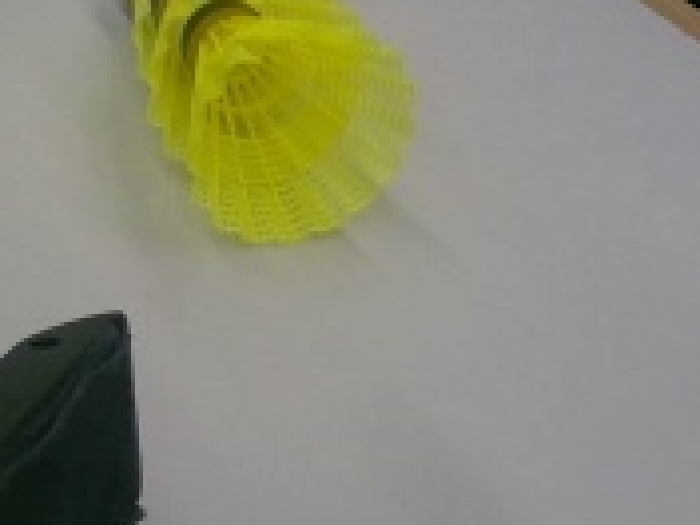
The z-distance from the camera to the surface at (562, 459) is 22 cm.
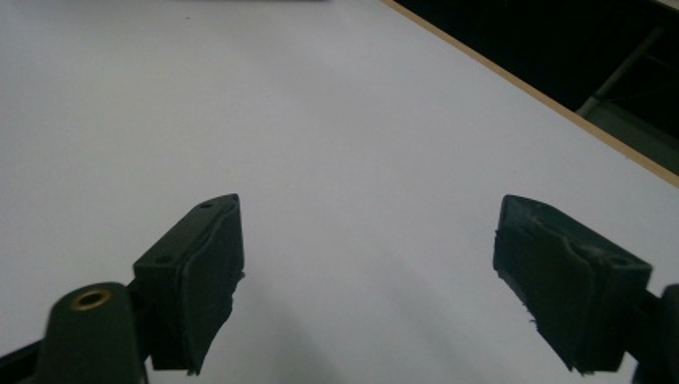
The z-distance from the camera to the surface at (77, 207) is 15 cm.
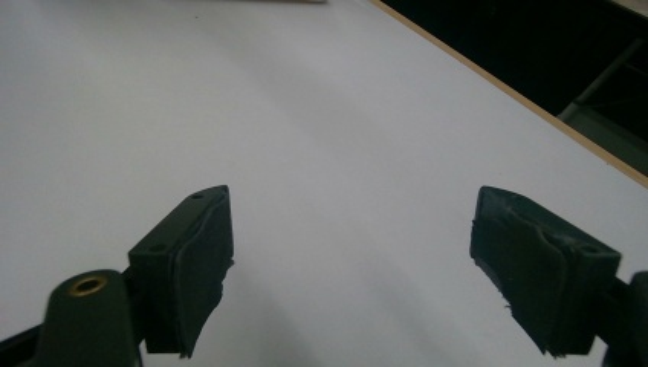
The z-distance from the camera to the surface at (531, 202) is 8 cm.
